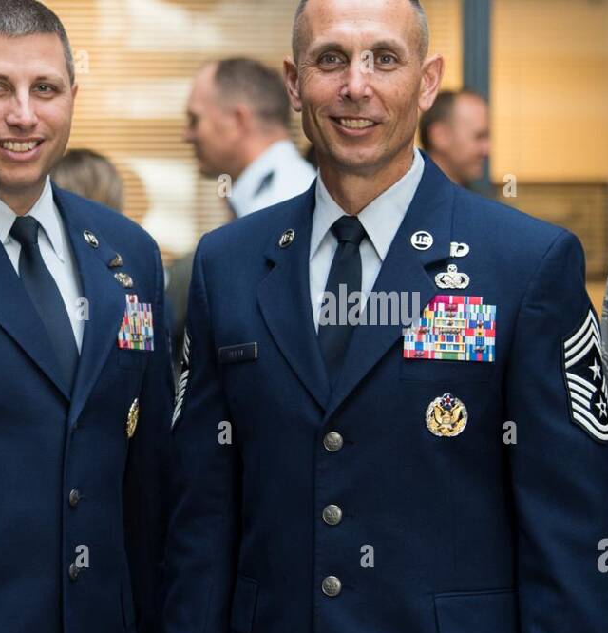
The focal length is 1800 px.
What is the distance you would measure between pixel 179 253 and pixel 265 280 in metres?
3.41

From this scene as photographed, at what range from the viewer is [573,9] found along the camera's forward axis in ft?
20.4

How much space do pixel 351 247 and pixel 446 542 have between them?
0.48 m

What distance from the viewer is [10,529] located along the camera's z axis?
2893 millimetres

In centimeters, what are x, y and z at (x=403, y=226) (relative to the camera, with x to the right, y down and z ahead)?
(15, -14, 279)

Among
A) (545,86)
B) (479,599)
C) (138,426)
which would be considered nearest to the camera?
(479,599)

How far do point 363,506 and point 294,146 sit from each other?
2.72 meters

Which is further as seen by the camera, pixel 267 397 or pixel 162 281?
pixel 162 281

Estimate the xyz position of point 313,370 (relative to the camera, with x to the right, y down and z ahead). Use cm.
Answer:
(1, 8, 274)

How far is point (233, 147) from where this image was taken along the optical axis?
5.13 m

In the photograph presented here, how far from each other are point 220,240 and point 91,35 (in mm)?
3389

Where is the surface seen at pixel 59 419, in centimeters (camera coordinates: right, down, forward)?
(-40, 17, 294)

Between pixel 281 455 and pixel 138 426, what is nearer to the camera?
pixel 281 455

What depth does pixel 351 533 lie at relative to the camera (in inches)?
106

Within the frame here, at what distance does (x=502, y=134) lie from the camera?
20.4 ft

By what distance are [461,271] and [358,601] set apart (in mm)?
522

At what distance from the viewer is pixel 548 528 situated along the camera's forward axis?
2.64m

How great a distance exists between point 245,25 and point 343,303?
3607 mm

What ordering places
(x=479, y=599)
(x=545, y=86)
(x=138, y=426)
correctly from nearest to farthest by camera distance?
1. (x=479, y=599)
2. (x=138, y=426)
3. (x=545, y=86)

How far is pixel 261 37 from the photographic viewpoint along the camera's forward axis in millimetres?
6241

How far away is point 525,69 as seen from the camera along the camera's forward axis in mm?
6242

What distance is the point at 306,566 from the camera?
2723mm
